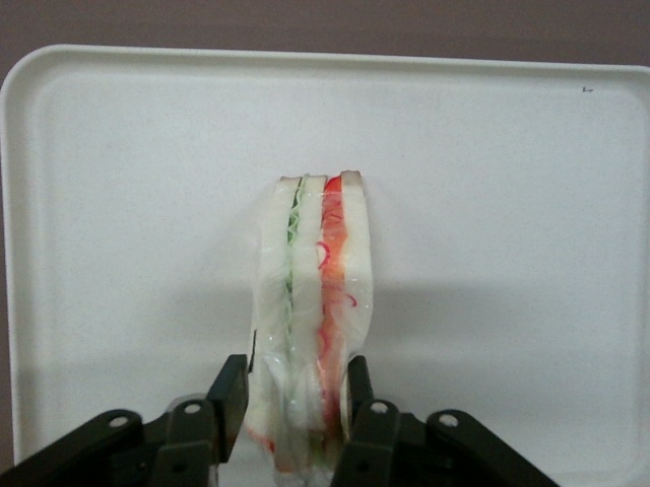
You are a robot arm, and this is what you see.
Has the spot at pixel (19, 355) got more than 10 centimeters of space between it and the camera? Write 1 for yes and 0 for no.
1

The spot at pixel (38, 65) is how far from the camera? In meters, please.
Roughly 0.208 meters

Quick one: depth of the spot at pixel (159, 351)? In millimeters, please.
Roughly 223 millimeters

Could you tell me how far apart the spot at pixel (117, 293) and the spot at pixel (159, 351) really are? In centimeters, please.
Roughly 4.0 centimeters

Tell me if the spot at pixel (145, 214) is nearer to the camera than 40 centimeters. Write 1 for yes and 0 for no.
1

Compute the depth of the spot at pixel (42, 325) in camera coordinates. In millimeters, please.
Roughly 216 millimeters

